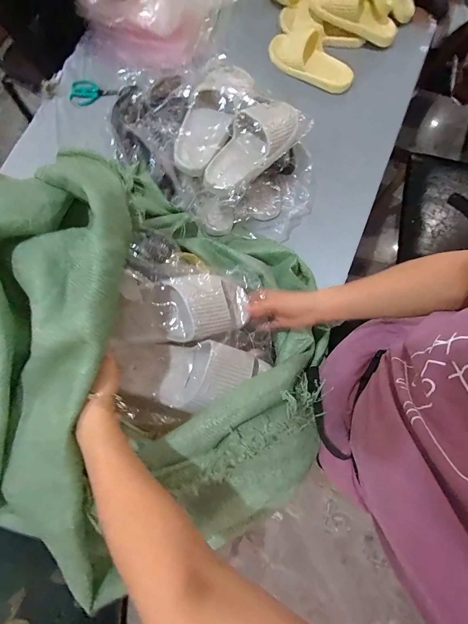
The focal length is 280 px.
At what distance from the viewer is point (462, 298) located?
33.2 centimetres

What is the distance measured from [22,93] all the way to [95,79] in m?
0.70

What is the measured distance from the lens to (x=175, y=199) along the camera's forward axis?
64.3 cm

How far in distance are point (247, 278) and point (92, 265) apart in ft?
0.87

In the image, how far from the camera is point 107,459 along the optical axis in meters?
0.27

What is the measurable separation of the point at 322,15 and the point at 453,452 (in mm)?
1087

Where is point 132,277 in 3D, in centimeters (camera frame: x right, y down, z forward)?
(-15.4, -5.3, 42.0)

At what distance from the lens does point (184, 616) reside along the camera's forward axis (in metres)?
0.19

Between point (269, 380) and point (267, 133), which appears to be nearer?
point (269, 380)

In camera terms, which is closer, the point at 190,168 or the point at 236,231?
the point at 190,168

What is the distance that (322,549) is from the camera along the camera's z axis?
3.998 feet

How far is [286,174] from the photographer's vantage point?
0.67m

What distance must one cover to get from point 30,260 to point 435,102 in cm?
198.6

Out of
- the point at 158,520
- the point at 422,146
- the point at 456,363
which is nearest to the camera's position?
the point at 456,363

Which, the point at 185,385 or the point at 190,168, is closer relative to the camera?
the point at 185,385

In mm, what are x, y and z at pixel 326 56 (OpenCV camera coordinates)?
(259, -714, 774)

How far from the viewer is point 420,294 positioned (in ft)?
1.17

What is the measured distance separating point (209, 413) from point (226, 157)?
1.658ft

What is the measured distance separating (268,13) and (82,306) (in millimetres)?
1171

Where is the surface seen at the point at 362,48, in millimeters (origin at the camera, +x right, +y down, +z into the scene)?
(379, -773, 815)

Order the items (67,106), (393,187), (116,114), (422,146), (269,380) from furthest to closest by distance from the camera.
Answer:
1. (422,146)
2. (393,187)
3. (67,106)
4. (116,114)
5. (269,380)

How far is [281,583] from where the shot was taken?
3.932 feet

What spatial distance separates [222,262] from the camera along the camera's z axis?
61.0 cm
